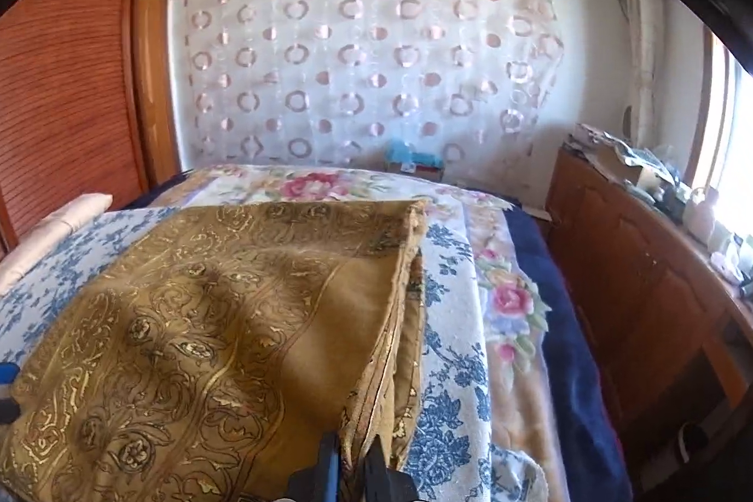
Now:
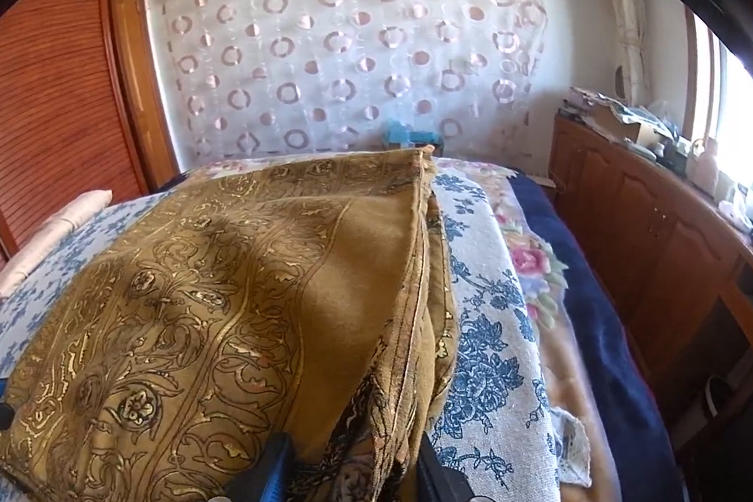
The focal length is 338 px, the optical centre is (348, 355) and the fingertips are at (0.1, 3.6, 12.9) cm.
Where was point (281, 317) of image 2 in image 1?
[264, 380]
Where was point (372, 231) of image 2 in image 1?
[352, 302]
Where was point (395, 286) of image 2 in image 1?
[364, 359]
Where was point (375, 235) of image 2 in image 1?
[354, 306]
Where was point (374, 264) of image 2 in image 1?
[349, 335]
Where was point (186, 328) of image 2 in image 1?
[178, 385]
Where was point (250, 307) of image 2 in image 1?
[236, 365]
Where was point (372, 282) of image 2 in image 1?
[345, 354]
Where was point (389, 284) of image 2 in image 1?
[359, 357]
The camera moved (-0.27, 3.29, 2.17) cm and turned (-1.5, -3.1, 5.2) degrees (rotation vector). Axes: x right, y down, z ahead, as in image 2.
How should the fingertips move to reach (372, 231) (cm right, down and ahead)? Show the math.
Match in image 1: (352, 302)
Lens distortion: too large to triangulate
Depth by eye ≈ 16.9 cm
Right of the camera ≈ 1.3 cm
Down from the camera ≈ -6.5 cm
From the fingertips = (right, down, depth) − fingertips = (1.3, -6.5, 16.9) − (0.1, 3.6, 12.9) = (1.2, -10.1, 4.0) cm
Between the fingers? no
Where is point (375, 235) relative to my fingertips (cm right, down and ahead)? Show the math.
Match in image 1: (354, 306)
Lens distortion: too large to triangulate
Depth by eye ≈ 16.6 cm
Right of the camera ≈ 1.4 cm
Down from the camera ≈ -6.2 cm
From the fingertips = (right, down, depth) − fingertips = (1.4, -6.2, 16.6) − (0.1, 3.6, 12.9) = (1.3, -9.8, 3.7) cm
Between the fingers? no
